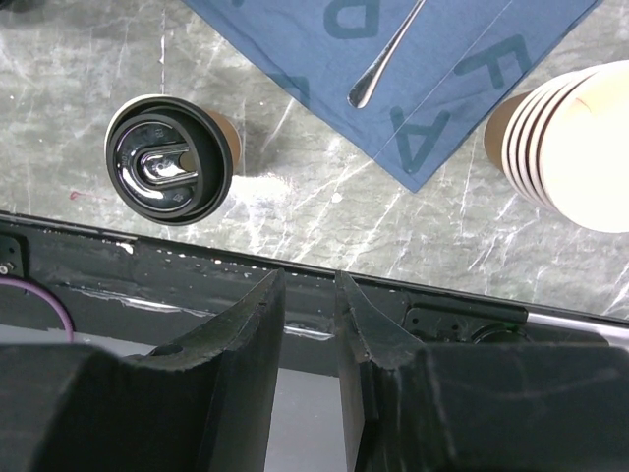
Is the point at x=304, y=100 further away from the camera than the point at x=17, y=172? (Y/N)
N
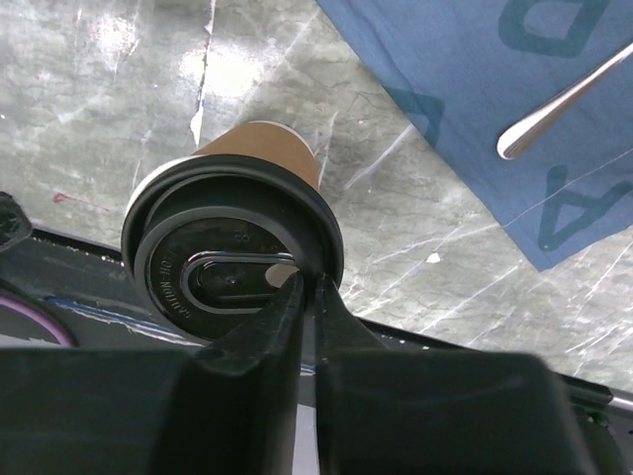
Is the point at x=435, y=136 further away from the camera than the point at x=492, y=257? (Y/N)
N
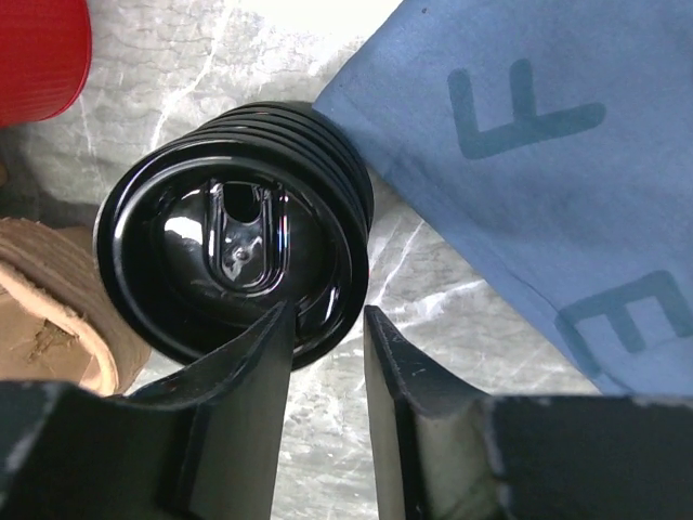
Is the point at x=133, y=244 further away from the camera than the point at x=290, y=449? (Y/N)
N
